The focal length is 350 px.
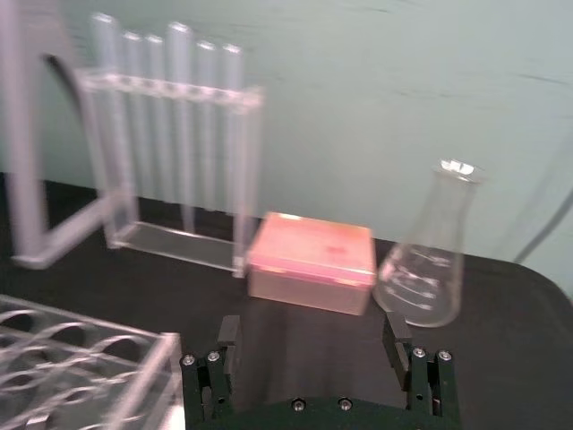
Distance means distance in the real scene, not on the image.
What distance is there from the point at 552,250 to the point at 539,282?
1.444 feet

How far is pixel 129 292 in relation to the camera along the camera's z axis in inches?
13.55

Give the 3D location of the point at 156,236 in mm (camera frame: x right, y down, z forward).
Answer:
(-153, 24, 416)

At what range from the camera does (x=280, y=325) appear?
332 mm

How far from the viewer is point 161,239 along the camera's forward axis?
0.41 metres

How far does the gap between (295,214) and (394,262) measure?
1.562 ft

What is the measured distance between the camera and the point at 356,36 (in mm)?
599

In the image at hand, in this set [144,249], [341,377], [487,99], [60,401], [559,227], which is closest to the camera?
[60,401]

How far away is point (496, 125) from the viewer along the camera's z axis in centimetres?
64.2

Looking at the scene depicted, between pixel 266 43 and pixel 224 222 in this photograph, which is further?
pixel 266 43

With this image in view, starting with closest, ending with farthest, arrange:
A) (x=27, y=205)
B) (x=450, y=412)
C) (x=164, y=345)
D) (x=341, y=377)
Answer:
(x=450, y=412), (x=164, y=345), (x=341, y=377), (x=27, y=205)

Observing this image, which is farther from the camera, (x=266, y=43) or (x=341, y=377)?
(x=266, y=43)

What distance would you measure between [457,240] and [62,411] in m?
0.34

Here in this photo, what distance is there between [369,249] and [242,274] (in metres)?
0.14

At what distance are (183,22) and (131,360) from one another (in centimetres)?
60.3

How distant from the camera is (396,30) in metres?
0.59

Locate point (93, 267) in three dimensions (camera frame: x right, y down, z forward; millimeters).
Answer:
(-202, 54, 367)

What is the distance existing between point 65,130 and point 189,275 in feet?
2.21

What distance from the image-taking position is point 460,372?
0.31 meters

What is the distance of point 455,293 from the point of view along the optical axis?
0.34 m

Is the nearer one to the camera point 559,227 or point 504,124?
point 504,124

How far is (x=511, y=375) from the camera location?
31.7cm

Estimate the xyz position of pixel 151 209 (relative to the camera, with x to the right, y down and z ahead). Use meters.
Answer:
(-0.177, -0.008, 0.463)
